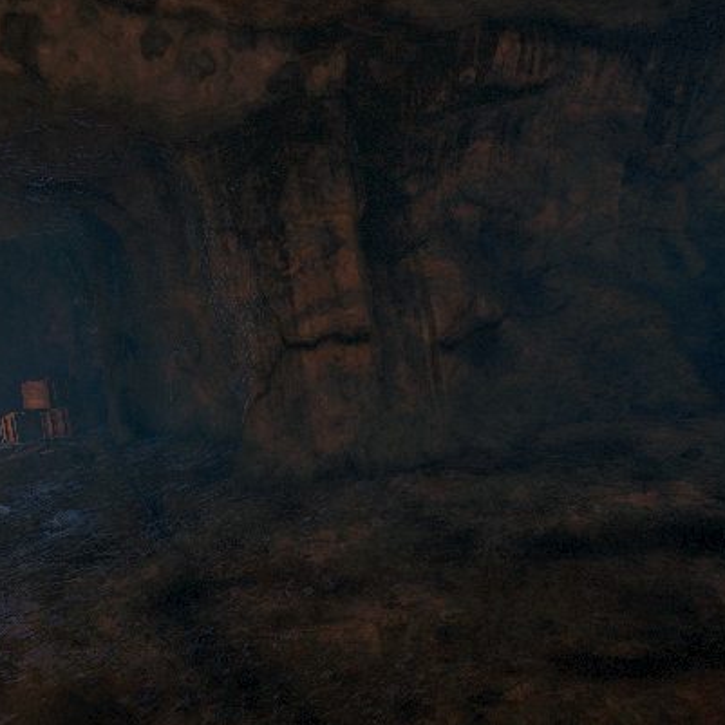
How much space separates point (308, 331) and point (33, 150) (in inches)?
166

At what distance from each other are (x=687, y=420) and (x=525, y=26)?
527 cm

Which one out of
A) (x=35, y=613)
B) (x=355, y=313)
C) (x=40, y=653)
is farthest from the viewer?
(x=355, y=313)

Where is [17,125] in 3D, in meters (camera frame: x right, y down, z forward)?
(-3.77, -2.60, 6.06)

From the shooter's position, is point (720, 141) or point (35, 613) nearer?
point (35, 613)

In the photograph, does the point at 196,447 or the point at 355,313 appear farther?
the point at 196,447

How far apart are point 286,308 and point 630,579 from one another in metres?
4.42

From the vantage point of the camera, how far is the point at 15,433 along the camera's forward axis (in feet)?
40.7

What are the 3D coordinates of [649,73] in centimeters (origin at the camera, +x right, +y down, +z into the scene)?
(407, -412, 787)

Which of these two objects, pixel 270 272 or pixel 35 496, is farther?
pixel 35 496

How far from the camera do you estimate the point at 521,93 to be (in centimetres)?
737

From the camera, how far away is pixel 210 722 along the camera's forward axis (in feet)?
10.6

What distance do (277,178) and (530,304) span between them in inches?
180

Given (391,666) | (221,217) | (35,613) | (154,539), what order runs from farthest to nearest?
(221,217)
(154,539)
(35,613)
(391,666)

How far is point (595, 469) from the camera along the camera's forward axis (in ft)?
20.3

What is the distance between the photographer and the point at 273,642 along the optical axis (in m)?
3.87

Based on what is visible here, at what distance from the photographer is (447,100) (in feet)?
23.0

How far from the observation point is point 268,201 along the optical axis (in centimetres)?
698

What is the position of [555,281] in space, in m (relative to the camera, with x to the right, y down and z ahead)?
(3.10, -1.34, 9.23)

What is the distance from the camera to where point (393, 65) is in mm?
6727

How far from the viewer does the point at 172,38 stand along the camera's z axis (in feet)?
18.3

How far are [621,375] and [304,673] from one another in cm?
640

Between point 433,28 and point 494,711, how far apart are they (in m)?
6.55
